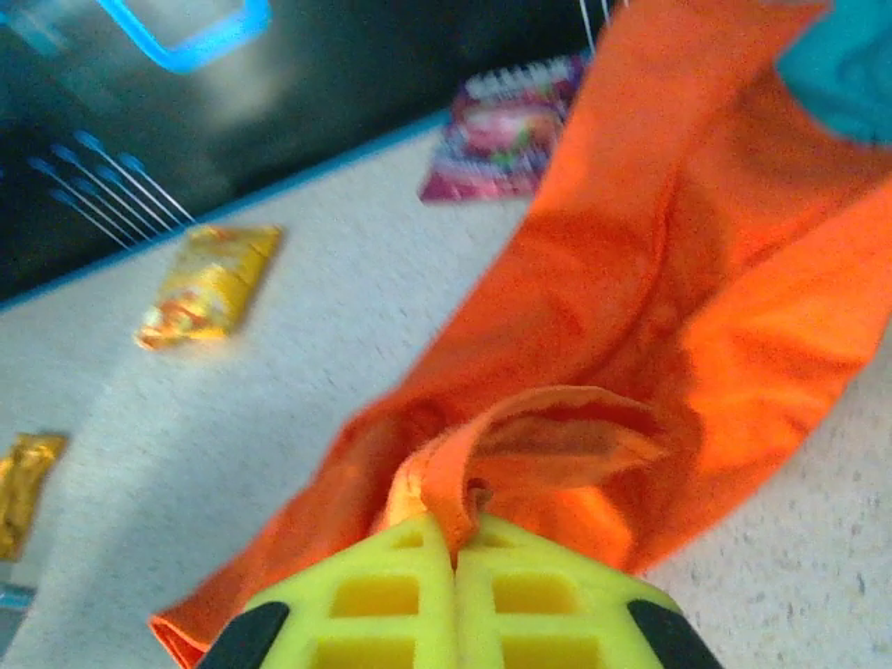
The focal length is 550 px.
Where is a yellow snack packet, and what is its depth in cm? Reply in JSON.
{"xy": [215, 275], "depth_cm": 52.4}
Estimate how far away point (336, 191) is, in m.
0.568
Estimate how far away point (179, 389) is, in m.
0.507
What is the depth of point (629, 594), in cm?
6.4
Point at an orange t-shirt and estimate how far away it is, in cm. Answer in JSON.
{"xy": [686, 298], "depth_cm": 29.9}
